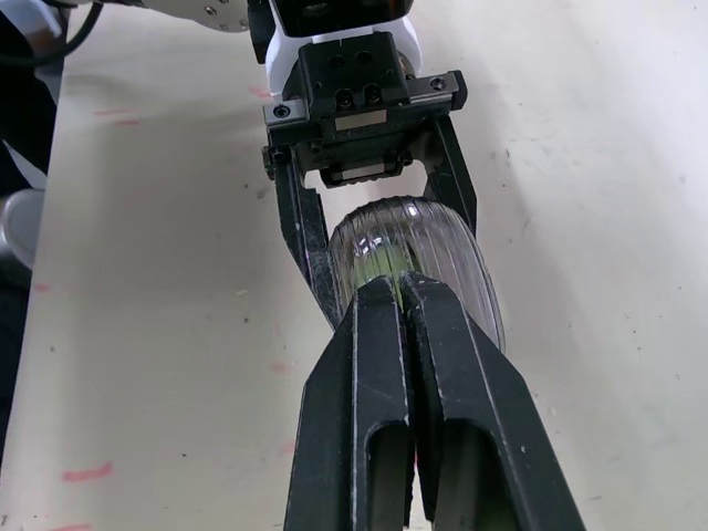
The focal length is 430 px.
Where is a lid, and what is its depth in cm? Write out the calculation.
Pixel: (427, 260)
Endpoints: (330, 242), (492, 281)
Apparent size = √((492 - 330)² + (281 - 242)²) = 167 px
True size ≈ 4.9 cm
Depth = focal length × true size / apparent size = 430 × 4.9 / 167 = 12.6 cm
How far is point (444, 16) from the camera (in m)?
0.313
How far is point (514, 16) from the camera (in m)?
0.318
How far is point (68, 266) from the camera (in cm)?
22.1
